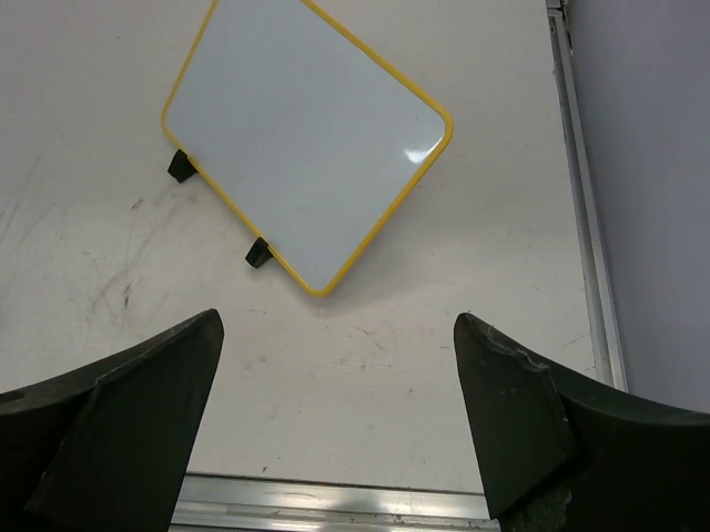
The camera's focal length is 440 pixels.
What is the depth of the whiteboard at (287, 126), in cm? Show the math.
Physical size ~ 21.1 cm
Edges: (227, 201), (357, 40)
Apparent size = sqrt((357 - 227)**2 + (201 - 40)**2) = 207 px
Depth = focal length * physical size / apparent size = 440 * 21.1 / 207 = 44.9 cm
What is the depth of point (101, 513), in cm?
8.1
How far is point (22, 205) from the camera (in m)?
0.498
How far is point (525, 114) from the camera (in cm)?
53.5
